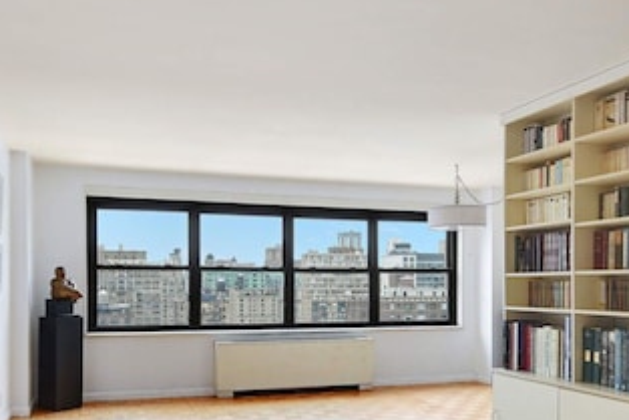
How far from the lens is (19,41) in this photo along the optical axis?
11.4 ft

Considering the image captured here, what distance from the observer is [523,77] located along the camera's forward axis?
164 inches

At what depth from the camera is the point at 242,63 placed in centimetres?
385

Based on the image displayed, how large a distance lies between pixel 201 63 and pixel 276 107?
1043 mm

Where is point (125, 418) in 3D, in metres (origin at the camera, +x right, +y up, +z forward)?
(-1.86, -2.05, 5.99)

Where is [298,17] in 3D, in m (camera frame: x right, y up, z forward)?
(-0.08, 0.92, 3.22)

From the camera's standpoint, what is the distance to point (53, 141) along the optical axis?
19.4ft

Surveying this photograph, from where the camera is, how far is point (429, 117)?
510 cm

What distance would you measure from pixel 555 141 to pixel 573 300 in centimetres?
110

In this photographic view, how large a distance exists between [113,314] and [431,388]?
4098 mm

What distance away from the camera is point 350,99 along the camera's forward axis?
461 cm

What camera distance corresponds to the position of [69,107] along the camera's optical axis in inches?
188

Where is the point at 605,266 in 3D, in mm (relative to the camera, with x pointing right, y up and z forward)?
(1796, -362, 4018)

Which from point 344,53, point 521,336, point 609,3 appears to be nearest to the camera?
point 609,3

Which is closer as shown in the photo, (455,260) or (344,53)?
(344,53)

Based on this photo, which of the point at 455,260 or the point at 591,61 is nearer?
the point at 591,61

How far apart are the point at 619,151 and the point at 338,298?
4821 mm

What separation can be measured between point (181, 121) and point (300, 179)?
3.10 m

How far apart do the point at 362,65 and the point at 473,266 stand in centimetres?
577

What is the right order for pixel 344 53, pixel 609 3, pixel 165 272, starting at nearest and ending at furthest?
1. pixel 609 3
2. pixel 344 53
3. pixel 165 272

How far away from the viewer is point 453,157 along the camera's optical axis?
672cm

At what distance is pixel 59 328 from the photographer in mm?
6357
